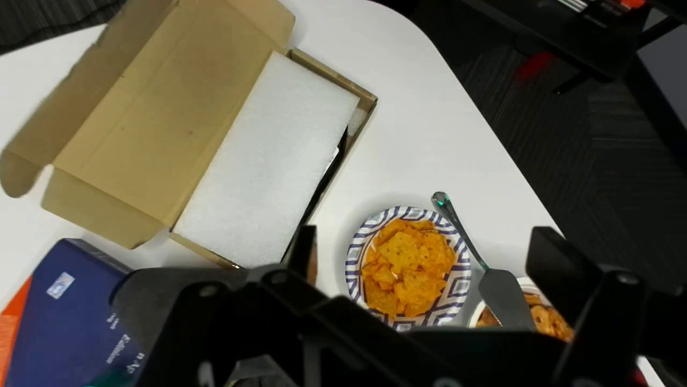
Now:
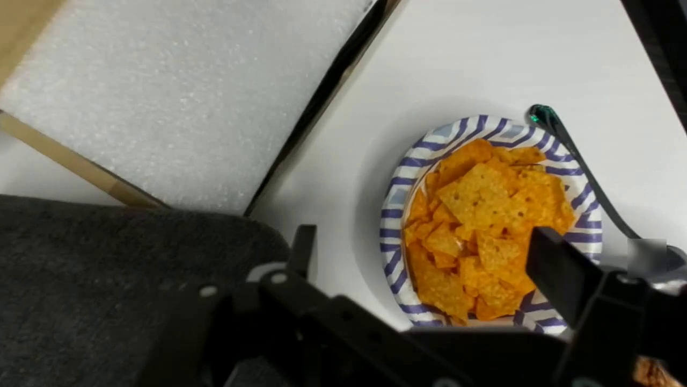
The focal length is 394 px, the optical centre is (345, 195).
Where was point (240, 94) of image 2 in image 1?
[273, 213]
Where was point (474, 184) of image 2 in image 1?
[396, 243]
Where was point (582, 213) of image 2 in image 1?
[458, 254]
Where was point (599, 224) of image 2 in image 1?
[468, 260]
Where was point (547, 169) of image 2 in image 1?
[439, 231]
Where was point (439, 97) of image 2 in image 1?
[379, 194]
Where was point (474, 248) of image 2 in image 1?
[402, 277]
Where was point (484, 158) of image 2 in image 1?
[402, 228]
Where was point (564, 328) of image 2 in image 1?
[452, 318]
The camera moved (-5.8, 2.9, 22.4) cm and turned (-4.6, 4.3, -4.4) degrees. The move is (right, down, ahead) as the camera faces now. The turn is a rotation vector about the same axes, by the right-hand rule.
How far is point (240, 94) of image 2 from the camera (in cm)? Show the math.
Same point in image 1: (273, 213)
Lens distortion: small
Corrected for the turn = (273, 213) rotated by (4.6, -4.3, 4.4) degrees = (242, 175)
Parallax in y = 175 - 94 = 81 px
Pixels from centre = 175 - 195 = -20 px
Depth = (focal length * move down - pixels from centre * move ahead) / parallax = (394 * 2.9 - (-20) * 22.4) / 81 = (1142.6 - (-448)) / 81 = 1590.6 / 81 = 19.6 cm
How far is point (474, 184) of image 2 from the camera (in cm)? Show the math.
Same point in image 1: (396, 243)
Lens distortion: small
Corrected for the turn = (396, 243) rotated by (4.6, -4.3, 4.4) degrees = (363, 214)
Parallax in x = 363 - 474 = -111 px
Pixels from centre = 363 - 345 = 18 px
Depth = (focal length * move right - pixels from centre * move ahead) / parallax = (394 * (-5.8) - 18 * 22.4) / (-111) = (-2285.2 - 403.2) / (-111) = -2688.4 / (-111) = 24.2 cm
